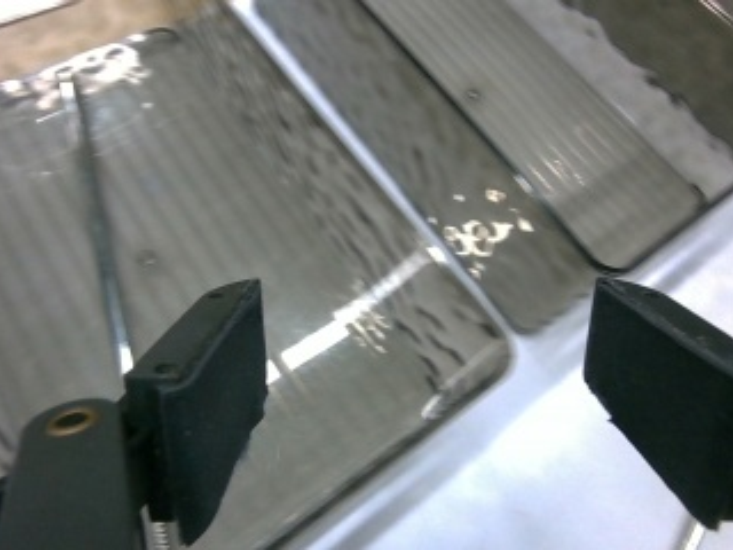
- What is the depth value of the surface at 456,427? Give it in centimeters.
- In camera coordinates, the surface at 456,427 has a depth of 21.1 cm.
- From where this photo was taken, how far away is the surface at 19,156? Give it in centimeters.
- In camera coordinates, the surface at 19,156 has a depth of 24.3 cm.
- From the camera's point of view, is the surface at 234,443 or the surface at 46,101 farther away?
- Checking the surface at 46,101 against the surface at 234,443, the farther from the camera turns out to be the surface at 46,101.
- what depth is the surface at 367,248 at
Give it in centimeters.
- The picture puts the surface at 367,248 at a depth of 20.6 cm.
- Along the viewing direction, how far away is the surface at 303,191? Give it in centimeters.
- In camera coordinates, the surface at 303,191 has a depth of 23.4 cm.
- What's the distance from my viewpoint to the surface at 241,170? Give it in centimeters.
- From the viewpoint of this photo, the surface at 241,170 is 25.1 cm away.
